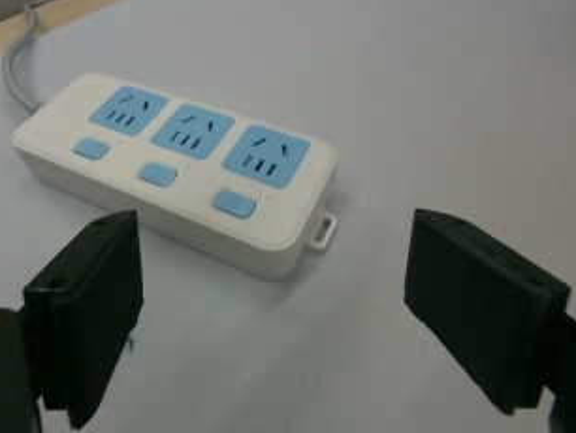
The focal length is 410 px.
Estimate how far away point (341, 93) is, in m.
0.274
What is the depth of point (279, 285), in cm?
19.1
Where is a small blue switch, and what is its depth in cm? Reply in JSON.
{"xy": [232, 202], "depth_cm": 18.4}
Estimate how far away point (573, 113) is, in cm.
25.1
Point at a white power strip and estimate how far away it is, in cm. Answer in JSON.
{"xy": [221, 177], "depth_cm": 19.3}
